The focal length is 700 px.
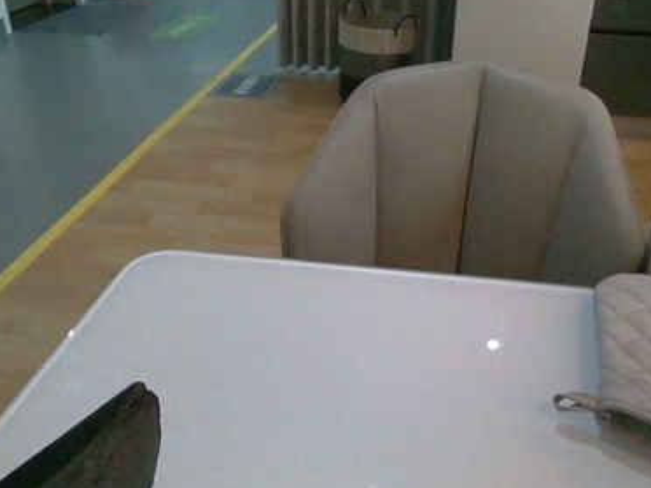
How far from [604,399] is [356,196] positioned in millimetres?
423

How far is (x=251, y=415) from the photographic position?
1.977 ft

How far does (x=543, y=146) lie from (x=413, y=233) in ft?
0.64

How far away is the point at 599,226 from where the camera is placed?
82.0 cm

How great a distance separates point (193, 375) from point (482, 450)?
271 millimetres

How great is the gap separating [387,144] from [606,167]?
265 millimetres

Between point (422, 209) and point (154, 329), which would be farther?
point (422, 209)

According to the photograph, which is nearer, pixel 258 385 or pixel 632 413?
pixel 632 413

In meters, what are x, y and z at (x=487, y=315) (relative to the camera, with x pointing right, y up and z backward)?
(0.174, -0.077, -0.735)

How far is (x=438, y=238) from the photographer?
2.960 feet

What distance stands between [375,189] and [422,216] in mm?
69

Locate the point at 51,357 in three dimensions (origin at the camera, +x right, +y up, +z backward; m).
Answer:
(-0.259, -0.108, -0.678)

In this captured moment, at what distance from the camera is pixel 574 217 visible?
83.6 centimetres

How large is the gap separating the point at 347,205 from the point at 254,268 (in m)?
0.14

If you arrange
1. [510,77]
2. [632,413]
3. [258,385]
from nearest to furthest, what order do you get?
[632,413] < [258,385] < [510,77]

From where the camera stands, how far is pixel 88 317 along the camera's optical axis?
0.74 metres

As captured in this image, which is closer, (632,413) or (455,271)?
(632,413)

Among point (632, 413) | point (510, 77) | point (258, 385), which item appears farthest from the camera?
point (510, 77)

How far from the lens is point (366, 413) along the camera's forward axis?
0.60 m

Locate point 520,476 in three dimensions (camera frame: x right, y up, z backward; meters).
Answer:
(0.151, -0.180, -0.524)

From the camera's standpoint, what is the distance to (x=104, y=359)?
2.213ft

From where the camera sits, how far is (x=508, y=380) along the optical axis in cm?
62.8

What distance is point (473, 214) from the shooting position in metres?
0.89
